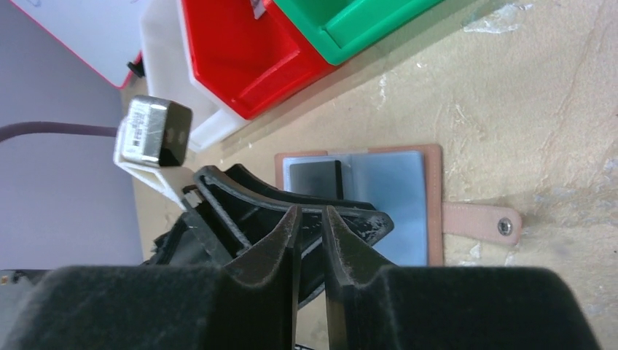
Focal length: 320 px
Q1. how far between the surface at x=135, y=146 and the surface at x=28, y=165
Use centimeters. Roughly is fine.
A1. 64 centimeters

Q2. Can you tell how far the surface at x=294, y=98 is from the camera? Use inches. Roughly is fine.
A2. 12 inches

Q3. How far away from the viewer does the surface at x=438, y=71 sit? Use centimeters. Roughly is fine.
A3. 21 centimeters

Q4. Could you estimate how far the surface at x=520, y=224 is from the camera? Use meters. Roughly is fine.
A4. 0.19 meters

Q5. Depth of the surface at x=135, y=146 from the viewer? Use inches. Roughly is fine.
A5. 8 inches

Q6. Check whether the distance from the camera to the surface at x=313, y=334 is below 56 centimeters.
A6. Yes

